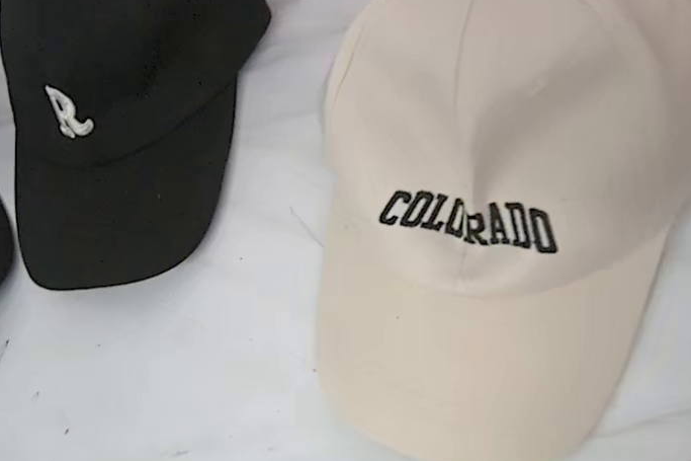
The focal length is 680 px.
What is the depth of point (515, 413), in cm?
31.8
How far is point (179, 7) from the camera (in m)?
0.401
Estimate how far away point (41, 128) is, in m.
0.450
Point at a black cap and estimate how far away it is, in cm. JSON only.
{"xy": [130, 5], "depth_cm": 39.3}
